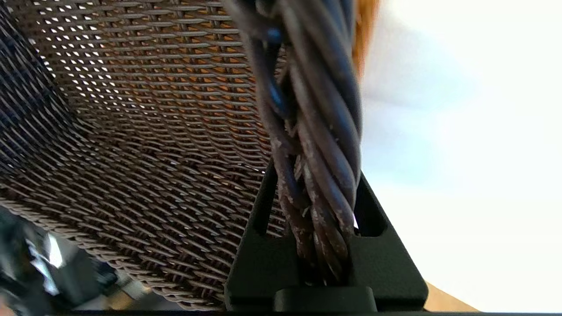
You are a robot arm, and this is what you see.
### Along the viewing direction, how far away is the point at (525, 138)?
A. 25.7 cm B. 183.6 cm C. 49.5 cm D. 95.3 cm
A

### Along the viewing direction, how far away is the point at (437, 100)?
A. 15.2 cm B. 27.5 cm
B

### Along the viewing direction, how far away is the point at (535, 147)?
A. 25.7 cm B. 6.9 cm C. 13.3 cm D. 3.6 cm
A

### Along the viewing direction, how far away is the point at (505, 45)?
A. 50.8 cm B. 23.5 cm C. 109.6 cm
B

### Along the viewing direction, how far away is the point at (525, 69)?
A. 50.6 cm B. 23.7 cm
B

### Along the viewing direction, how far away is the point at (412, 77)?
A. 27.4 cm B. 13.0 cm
A

